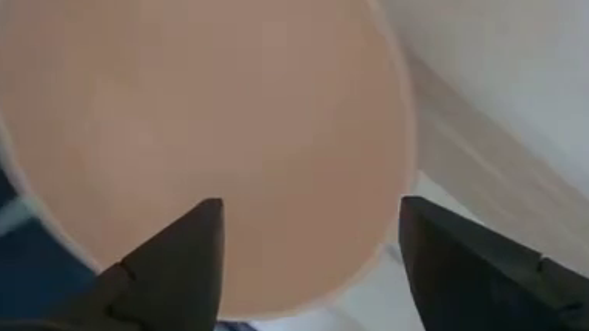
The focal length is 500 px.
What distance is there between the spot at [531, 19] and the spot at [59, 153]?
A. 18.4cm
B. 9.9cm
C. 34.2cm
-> A
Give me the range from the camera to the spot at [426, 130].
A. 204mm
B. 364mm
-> A
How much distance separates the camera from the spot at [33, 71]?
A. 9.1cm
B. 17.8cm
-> B
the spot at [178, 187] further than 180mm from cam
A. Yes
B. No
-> A
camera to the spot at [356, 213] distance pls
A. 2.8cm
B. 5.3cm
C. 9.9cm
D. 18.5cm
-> D
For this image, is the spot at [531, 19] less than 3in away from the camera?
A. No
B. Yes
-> A
